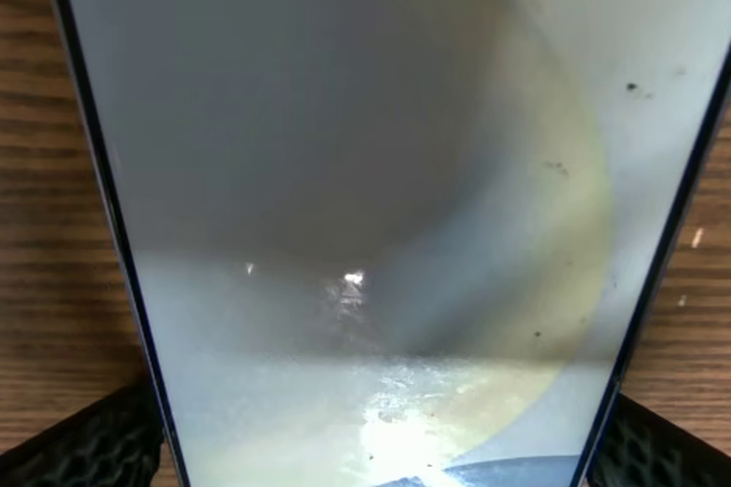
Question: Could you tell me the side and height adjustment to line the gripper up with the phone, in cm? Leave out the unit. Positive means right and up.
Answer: (0.4, 5.7)

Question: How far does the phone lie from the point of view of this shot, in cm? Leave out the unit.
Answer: 6.0

